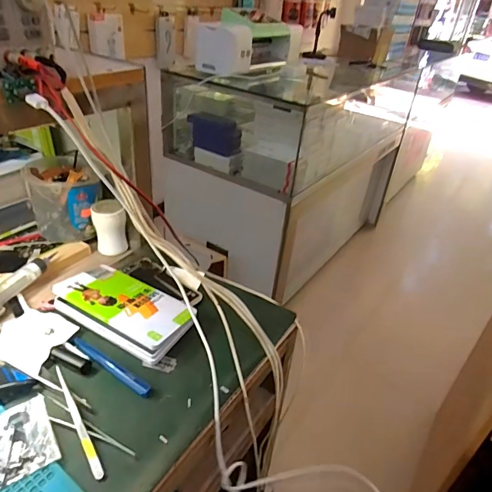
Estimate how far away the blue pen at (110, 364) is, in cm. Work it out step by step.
Edge pixels: (70, 340), (150, 394)
True span parallel to the image plane: about 11.6 cm
Span in the image = sqrt((150 - 70)^2 + (394 - 340)^2) = 97 px
Focal length: about 400 px
Depth = focal length * true span / span in the image = 400 * 11.6 / 97 = 47.8 cm
